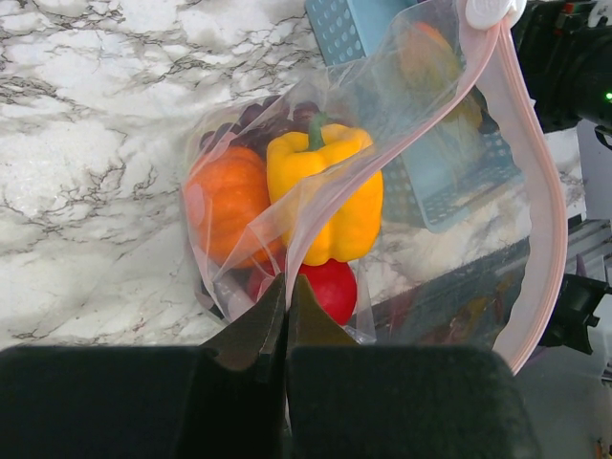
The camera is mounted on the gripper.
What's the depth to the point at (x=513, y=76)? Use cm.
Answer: 12.5 cm.
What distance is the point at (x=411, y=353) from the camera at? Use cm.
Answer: 3.3 cm.
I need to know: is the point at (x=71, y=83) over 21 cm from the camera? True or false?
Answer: True.
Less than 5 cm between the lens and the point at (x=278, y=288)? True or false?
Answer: False.
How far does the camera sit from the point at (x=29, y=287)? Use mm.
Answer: 313 mm.
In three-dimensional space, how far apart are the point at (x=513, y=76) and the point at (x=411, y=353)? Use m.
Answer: 0.127 m.
